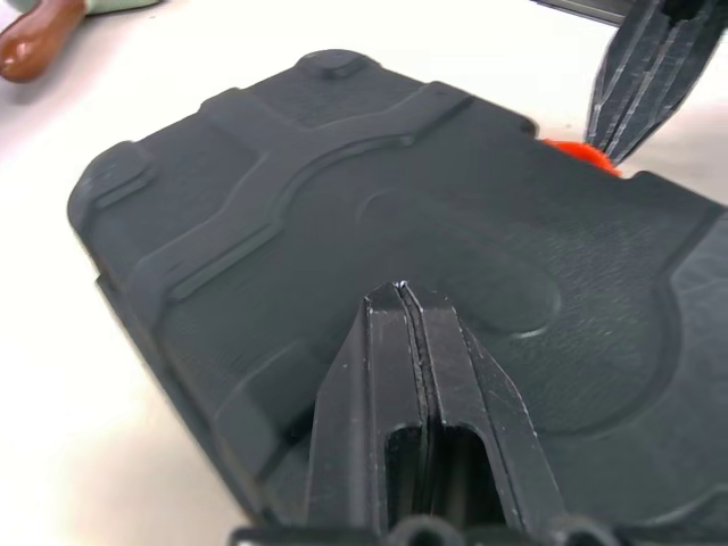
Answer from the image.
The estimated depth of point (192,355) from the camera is 0.103 m.
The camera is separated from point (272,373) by 0.098 m.
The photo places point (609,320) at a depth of 0.103 m.
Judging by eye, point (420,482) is 0.062 m from the camera.
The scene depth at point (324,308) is 0.110 m.
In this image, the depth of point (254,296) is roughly 0.114 m.
